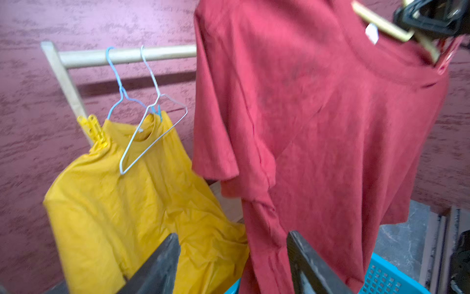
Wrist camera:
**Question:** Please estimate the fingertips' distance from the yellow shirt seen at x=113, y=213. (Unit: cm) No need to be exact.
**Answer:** The yellow shirt seen at x=113, y=213 is 32 cm away.

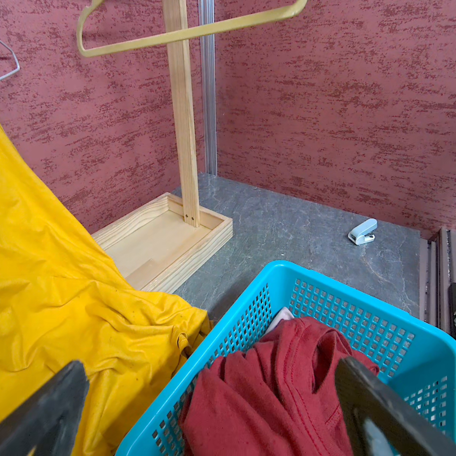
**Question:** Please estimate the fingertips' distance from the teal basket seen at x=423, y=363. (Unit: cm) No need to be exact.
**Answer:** The teal basket seen at x=423, y=363 is 39 cm away.

